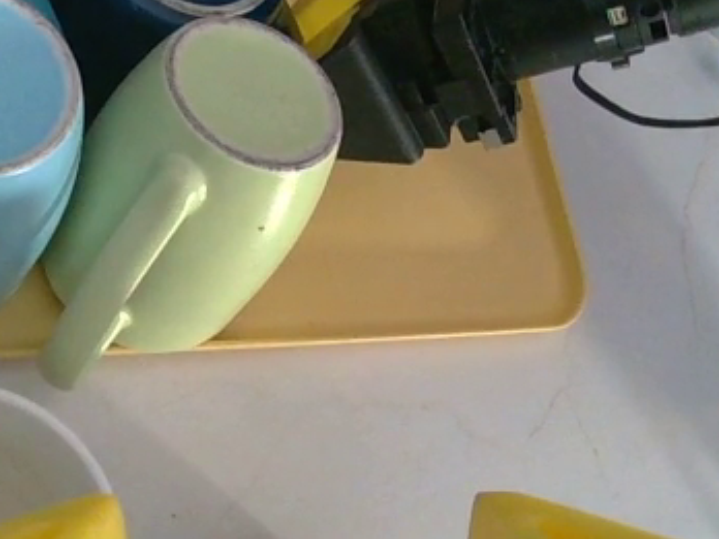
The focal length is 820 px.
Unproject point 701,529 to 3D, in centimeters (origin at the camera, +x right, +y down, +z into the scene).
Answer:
(17.9, 13.7, 45.0)

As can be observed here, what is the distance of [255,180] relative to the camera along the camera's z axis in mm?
222

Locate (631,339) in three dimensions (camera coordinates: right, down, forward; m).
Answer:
(0.149, 0.038, 0.466)

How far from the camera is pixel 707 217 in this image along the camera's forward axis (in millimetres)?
549

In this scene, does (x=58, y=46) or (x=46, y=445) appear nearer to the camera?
(x=46, y=445)

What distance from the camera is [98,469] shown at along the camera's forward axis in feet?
0.605

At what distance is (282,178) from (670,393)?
0.325 metres

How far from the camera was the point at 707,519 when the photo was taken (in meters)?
0.455

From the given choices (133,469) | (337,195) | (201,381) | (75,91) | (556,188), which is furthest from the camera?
(556,188)

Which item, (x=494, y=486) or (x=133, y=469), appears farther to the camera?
(x=494, y=486)

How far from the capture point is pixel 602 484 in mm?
419

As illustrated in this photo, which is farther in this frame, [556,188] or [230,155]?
[556,188]

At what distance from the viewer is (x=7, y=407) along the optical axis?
0.181 m

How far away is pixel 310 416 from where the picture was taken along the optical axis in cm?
33.9

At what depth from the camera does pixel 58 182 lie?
21.1cm

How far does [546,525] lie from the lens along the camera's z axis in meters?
0.084

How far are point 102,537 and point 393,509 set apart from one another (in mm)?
277

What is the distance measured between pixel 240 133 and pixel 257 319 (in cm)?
12.4

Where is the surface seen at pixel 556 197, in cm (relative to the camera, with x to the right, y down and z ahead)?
(10.7, -4.0, 45.7)

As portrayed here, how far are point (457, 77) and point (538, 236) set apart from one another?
192 millimetres

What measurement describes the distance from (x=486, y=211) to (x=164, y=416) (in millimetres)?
207

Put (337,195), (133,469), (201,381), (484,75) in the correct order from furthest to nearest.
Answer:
(337,195) > (201,381) > (133,469) > (484,75)
